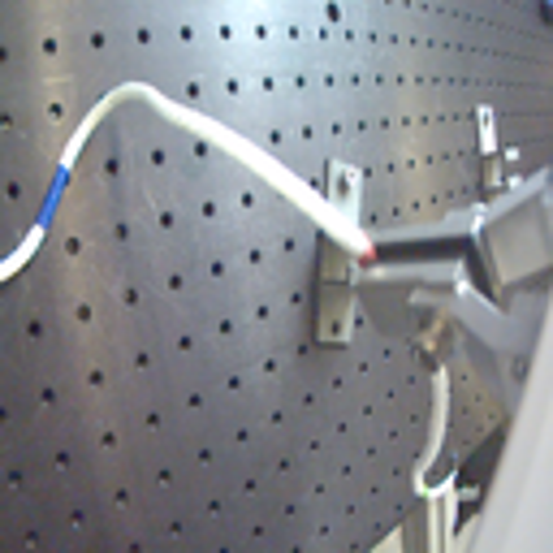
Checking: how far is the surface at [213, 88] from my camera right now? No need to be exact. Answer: About 0.24 m
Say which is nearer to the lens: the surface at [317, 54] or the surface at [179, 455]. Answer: The surface at [179, 455]
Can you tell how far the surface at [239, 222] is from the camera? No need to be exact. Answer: About 0.25 m
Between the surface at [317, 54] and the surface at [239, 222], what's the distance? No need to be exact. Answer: About 0.10 m
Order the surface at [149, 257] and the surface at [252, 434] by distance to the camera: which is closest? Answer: The surface at [149, 257]
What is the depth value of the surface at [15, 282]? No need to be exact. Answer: About 0.18 m
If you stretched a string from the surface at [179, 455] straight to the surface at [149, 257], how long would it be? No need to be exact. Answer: About 0.08 m
